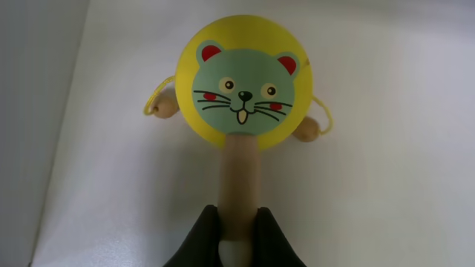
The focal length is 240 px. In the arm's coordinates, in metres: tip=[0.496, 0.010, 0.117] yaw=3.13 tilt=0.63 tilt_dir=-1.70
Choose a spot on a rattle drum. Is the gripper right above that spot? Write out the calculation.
Rattle drum: at (243, 81)
Spot straight below the gripper: (236, 210)
Offset right in the picture ≈ -0.001 m
Offset up in the picture ≈ 0.047 m
Picture right, in the arm's axes = (cos(yaw), sin(yaw)) = (cos(3.13), sin(3.13)) = (-1.000, 0.012)
Picture up, in the arm's axes = (-sin(yaw), cos(yaw)) = (-0.012, -1.000)
Move = offset right × picture right + offset up × picture up = -0.001 × (-1.000, 0.012) + 0.047 × (-0.012, -1.000) = (0.000, -0.047) m
New position = tip + move = (0.496, 0.010) + (0.000, -0.047) = (0.496, -0.037) m
Length of the move = √(0.000² + (-0.047)²) = 0.047 m
Lined up (within 0.02 m)? 0.047 ≥ 0.02, so no
